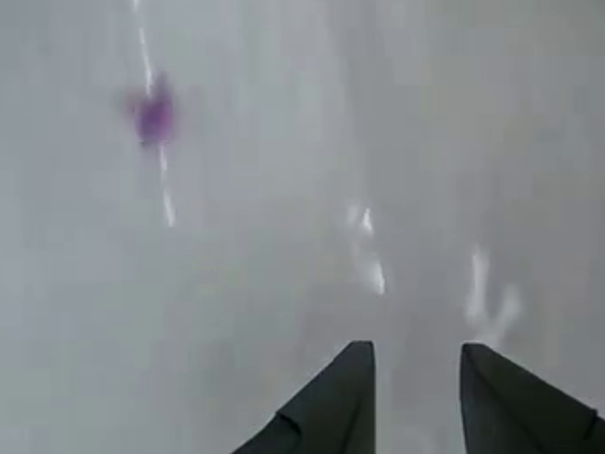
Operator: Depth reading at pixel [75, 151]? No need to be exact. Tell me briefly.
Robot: Close to 23 cm.
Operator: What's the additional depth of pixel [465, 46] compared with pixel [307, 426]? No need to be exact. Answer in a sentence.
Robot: Pixel [465, 46] is 16 cm farther back.
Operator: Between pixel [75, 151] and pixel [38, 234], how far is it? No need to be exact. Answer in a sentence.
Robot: My estimate is 3 cm.
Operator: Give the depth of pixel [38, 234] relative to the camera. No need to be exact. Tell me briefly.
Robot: 22 cm, roughly.
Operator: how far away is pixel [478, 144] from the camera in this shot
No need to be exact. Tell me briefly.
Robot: About 22 cm.
